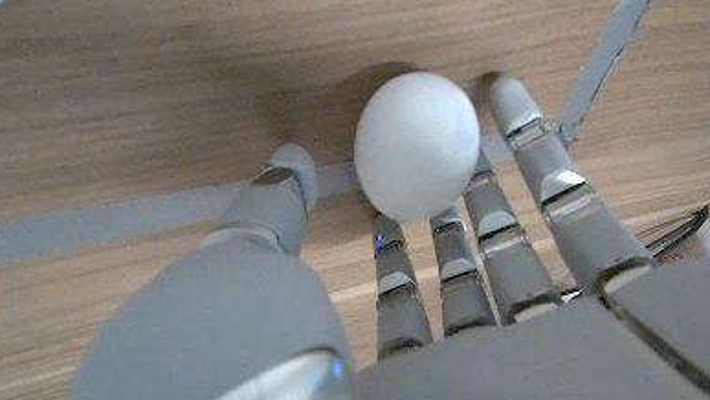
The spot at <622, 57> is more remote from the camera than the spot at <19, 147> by 4.7 cm.
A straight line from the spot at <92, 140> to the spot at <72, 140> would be 0.5 cm long.
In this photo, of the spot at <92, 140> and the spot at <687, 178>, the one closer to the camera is the spot at <92, 140>.
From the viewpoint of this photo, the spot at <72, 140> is 14.3 cm away.
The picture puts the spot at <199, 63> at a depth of 13.7 cm.
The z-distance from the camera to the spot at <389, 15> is 14.2 cm.
